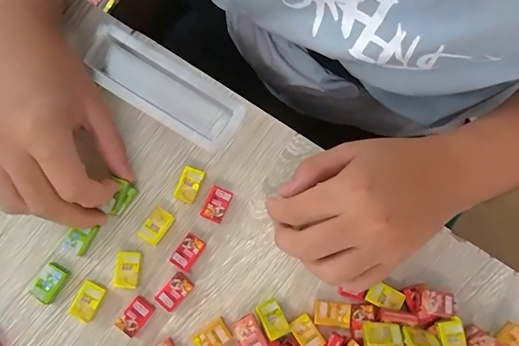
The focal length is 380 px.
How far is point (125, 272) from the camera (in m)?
0.280
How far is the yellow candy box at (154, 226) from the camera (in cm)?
29.1
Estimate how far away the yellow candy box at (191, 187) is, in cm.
29.7
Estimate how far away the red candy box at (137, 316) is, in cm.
28.0
